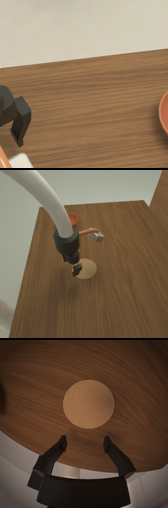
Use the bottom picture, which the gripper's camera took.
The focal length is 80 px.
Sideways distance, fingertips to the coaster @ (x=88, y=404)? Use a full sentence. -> Compared with the fingertips, the coaster @ (x=88, y=404) sits off to the side by 0.6cm right.
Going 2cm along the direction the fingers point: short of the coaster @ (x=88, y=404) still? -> yes
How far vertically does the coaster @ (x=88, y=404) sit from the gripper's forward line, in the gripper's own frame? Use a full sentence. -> For the arm to point straight at the coaster @ (x=88, y=404), its up/down shift in the gripper's own frame is 5.7cm up.
